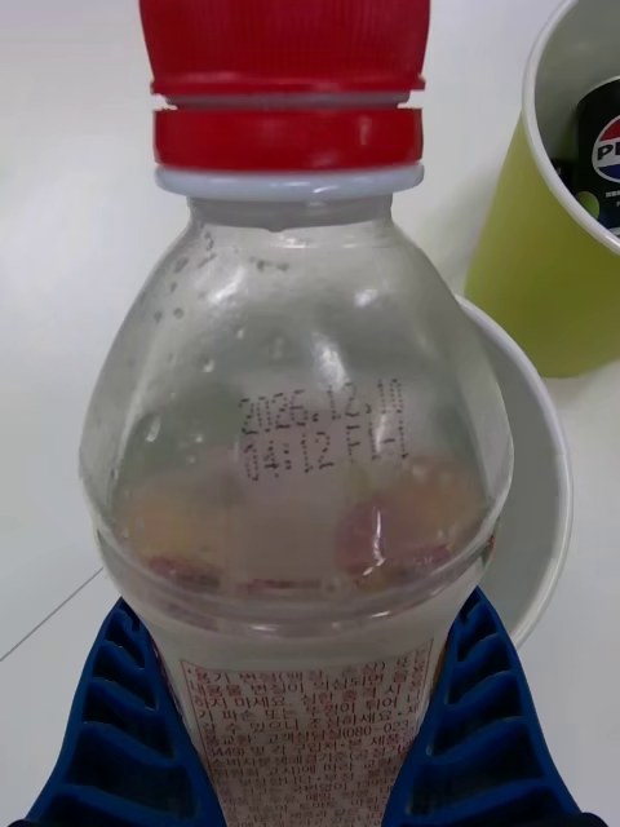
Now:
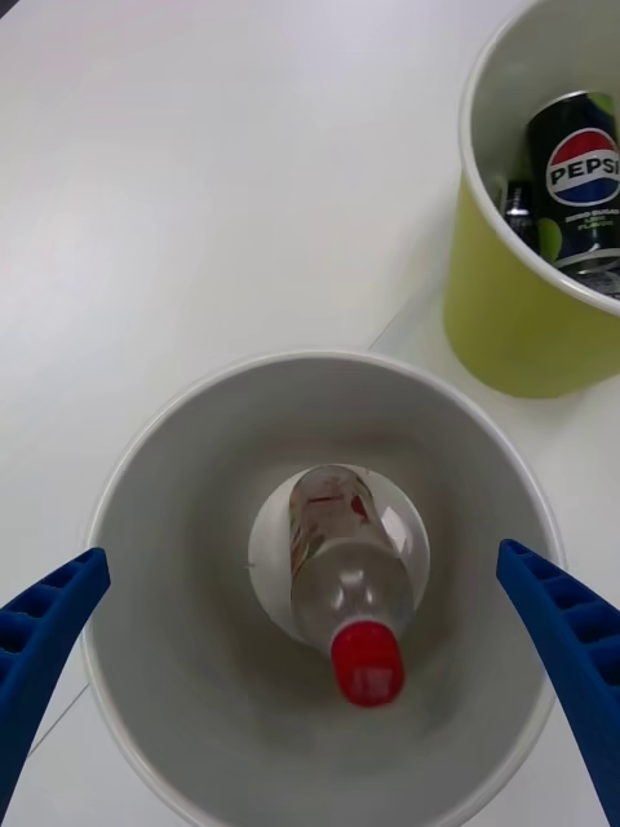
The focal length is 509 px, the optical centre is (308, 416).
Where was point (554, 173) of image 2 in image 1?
[601, 149]
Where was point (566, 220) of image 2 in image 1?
[606, 195]
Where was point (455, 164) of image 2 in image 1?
[495, 144]
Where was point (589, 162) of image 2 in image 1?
out of view
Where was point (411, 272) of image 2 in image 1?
[442, 242]
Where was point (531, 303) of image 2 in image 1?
[570, 260]
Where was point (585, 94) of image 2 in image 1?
out of view
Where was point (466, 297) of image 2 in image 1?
[502, 261]
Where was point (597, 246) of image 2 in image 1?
out of view
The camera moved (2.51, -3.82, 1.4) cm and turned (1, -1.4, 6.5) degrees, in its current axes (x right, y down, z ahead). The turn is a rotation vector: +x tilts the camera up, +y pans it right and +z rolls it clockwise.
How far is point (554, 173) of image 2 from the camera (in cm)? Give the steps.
In image 1: (601, 149)
Lens distortion: small
Corrected for the turn = (601, 149) rotated by (-1, 1.4, -6.5) degrees = (583, 125)
Shift in y = 125 - 173 = -48 px
Pixels from centre = 125 - 416 = -291 px
Depth = (focal length * move down - pixels from centre * move ahead) / shift = (509 * (-3.82) - (-291) * 1.4) / (-48) = (-1944.38 - (-407.4)) / (-48) = -1536.98 / (-48) = 32.0 cm
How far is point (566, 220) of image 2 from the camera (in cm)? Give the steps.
In image 1: (606, 195)
Lens distortion: small
Corrected for the turn = (606, 195) rotated by (-1, 1.4, -6.5) degrees = (594, 169)
Shift in y = 169 - 220 = -51 px
Pixels from centre = 169 - 416 = -247 px
Depth = (focal length * move down - pixels from centre * move ahead) / shift = (509 * (-3.82) - (-247) * 1.4) / (-51) = (-1944.38 - (-345.8)) / (-51) = -1598.58 / (-51) = 31.3 cm
